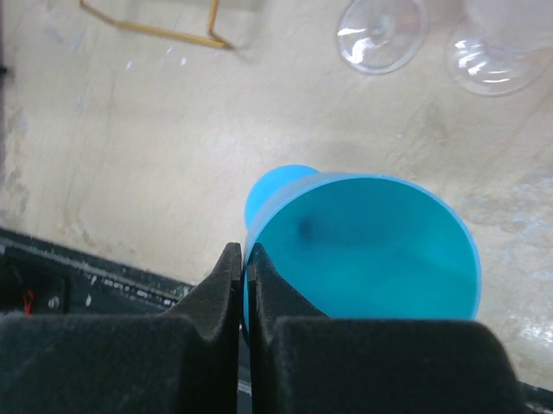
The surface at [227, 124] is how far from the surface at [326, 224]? ~22.6 cm
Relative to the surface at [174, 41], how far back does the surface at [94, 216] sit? ~5.8 cm
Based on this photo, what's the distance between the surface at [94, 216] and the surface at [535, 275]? ~43.9 cm
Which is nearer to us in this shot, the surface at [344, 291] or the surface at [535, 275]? The surface at [344, 291]
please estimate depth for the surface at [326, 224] ~17.0 cm
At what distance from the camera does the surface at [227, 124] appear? ~36.6 cm
